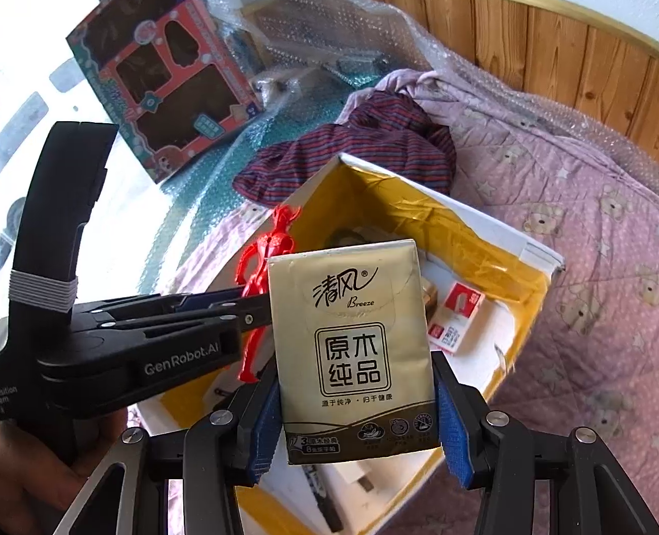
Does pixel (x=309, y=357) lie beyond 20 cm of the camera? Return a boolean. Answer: false
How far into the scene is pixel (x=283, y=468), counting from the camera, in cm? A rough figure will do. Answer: approx. 27 cm
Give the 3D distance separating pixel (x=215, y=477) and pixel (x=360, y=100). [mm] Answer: approx. 558 mm
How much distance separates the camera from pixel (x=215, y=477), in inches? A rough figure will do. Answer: approx. 2 in
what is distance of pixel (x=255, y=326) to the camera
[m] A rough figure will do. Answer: approx. 0.16 m
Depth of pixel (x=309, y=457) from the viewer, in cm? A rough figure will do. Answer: approx. 9 cm
